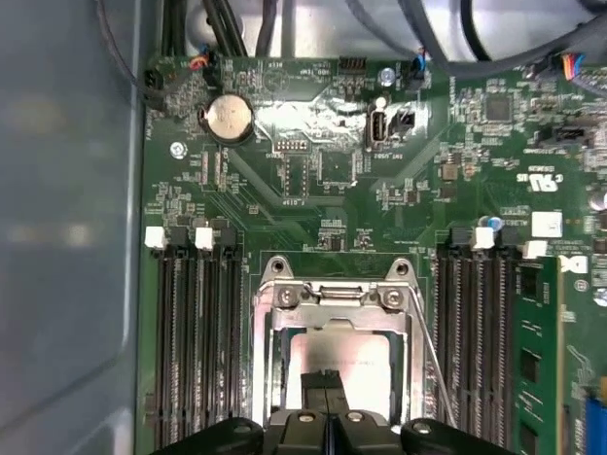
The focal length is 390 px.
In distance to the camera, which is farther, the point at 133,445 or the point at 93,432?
the point at 133,445

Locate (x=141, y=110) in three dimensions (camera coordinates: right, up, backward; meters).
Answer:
(-0.073, 0.053, -0.174)

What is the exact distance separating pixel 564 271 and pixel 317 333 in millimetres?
116

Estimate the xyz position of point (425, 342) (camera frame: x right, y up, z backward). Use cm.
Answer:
(5.4, -5.1, -17.1)

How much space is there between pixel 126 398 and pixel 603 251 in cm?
22.3

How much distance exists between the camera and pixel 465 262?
0.556 ft

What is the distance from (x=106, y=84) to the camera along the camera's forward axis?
14.7cm

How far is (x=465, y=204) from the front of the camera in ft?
0.576

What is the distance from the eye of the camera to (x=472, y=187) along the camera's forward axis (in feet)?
0.577

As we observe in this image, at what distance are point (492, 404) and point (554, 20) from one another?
0.616ft

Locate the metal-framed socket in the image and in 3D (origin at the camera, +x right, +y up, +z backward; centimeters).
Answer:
(337, 297), at (1.5, -3.0, -16.7)

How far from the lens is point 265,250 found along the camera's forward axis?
6.85 inches

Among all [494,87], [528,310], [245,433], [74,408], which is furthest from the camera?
[494,87]

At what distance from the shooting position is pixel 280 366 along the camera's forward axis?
0.168 m

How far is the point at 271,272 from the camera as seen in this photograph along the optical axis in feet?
0.564

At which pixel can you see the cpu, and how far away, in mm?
(365, 367), 164 mm

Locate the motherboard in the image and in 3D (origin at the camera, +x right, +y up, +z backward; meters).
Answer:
(312, 188), at (0.004, 0.018, -0.175)

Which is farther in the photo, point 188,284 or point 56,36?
point 188,284

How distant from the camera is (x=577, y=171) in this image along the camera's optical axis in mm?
176

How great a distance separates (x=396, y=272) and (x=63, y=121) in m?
0.139
